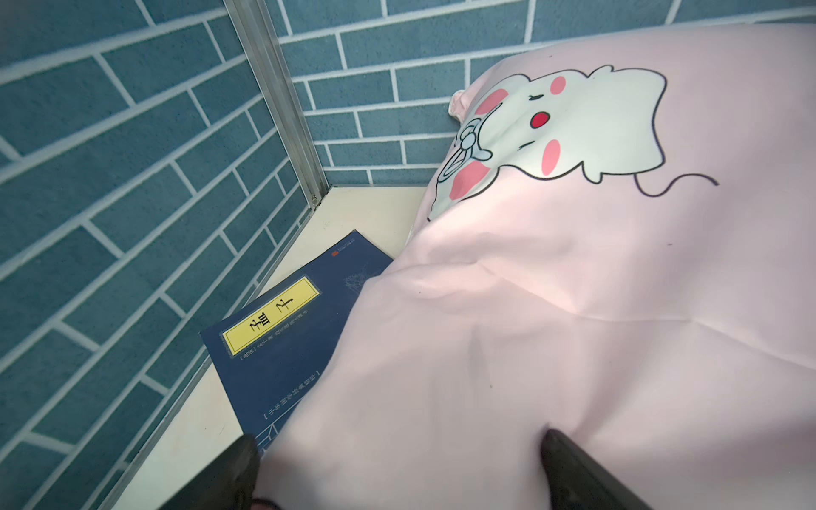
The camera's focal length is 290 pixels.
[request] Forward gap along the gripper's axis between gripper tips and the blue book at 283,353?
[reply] 0.131 meters from the fingertips.
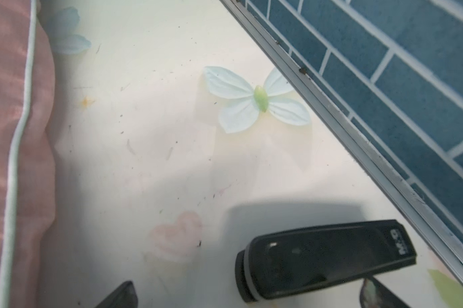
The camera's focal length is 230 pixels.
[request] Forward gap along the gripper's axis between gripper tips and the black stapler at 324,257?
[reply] 0.021 meters from the fingertips.
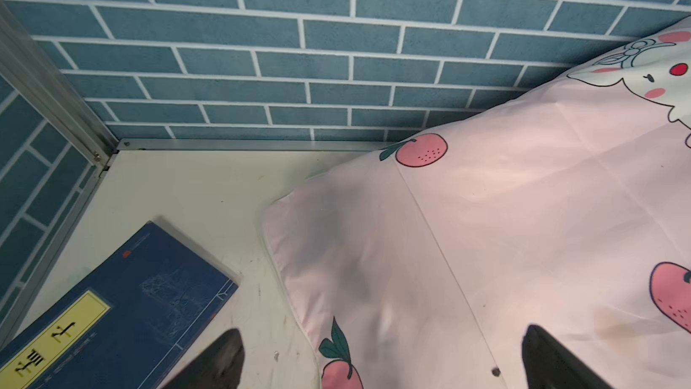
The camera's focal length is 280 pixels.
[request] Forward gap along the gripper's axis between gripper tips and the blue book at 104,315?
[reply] 0.122 meters from the fingertips.
